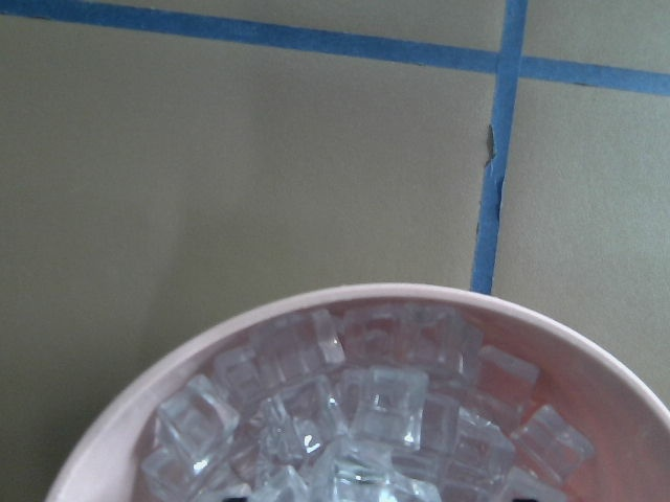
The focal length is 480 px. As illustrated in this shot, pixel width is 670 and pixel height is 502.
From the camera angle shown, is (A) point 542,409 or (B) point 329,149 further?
(B) point 329,149

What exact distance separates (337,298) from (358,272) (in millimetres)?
101

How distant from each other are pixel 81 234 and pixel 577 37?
0.247 meters

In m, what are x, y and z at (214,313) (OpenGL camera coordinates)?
(-0.057, -0.030, -0.225)

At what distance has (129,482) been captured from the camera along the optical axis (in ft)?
0.563

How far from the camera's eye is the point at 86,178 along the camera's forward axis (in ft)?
0.719

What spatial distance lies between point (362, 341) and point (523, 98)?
0.461ft

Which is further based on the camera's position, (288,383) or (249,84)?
(249,84)

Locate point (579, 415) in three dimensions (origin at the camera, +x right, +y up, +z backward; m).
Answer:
(0.089, -0.061, -0.177)

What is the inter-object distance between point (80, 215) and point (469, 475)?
197mm

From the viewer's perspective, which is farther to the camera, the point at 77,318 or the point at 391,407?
the point at 77,318

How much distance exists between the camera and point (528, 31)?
224mm

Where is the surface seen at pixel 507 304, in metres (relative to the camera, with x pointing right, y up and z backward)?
(0.045, -0.015, -0.128)

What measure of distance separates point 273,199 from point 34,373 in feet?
0.449

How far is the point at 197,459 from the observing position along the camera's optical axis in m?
0.169

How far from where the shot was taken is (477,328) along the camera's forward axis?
0.535 ft

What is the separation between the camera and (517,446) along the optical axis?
7.20 inches

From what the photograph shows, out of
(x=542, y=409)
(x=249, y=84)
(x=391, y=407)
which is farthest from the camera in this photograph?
(x=249, y=84)

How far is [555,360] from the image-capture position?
0.160 metres

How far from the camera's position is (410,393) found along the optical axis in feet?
0.525

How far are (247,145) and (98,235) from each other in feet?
0.260

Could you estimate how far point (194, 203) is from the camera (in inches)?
8.74

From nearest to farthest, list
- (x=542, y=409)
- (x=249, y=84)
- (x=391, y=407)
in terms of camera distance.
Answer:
(x=391, y=407) → (x=542, y=409) → (x=249, y=84)
